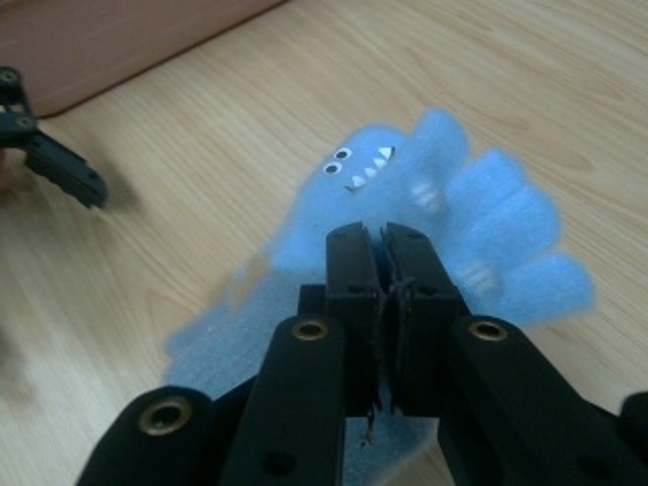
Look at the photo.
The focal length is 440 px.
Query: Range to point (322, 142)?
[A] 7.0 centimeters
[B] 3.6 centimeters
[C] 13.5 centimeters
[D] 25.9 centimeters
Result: D
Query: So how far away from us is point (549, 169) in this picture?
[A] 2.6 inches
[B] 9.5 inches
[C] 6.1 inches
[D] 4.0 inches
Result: B
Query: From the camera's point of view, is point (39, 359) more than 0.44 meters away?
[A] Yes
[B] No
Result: B
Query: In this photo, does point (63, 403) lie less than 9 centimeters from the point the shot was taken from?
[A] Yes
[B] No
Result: B
